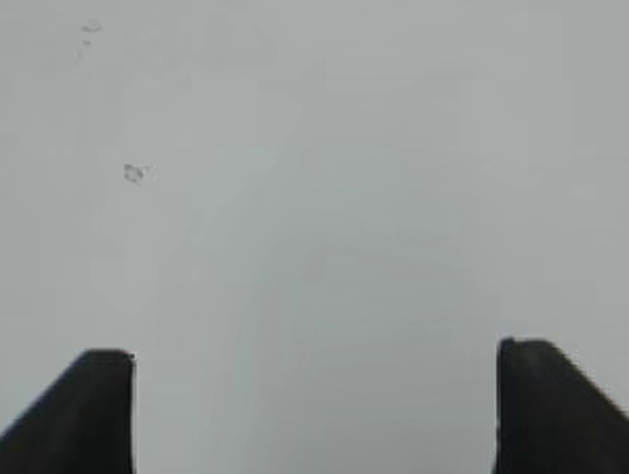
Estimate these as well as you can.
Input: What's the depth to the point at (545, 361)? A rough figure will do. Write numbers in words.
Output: eleven centimetres
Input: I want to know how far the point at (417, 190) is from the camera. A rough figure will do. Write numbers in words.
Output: forty-one centimetres
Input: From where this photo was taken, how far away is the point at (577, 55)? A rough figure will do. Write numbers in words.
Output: forty-six centimetres
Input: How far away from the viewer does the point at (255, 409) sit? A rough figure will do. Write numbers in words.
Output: thirty-six centimetres
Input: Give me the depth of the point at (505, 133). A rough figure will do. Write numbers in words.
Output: forty-three centimetres
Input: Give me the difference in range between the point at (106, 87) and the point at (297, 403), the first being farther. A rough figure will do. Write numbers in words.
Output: eight centimetres
